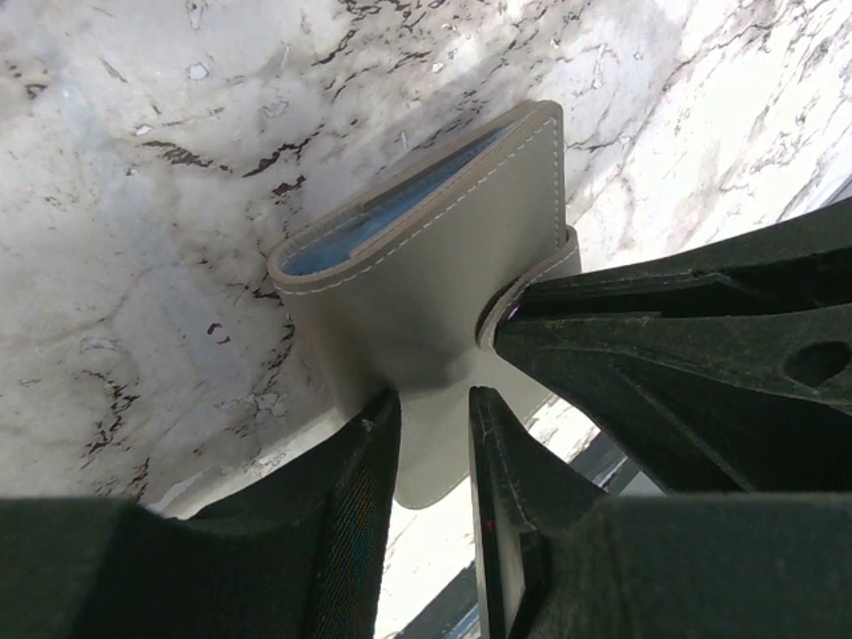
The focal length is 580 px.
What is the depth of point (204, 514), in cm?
7.5
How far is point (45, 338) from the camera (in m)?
0.090
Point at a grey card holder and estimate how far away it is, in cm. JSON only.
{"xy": [402, 276], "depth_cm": 11.8}
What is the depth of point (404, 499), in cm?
17.6
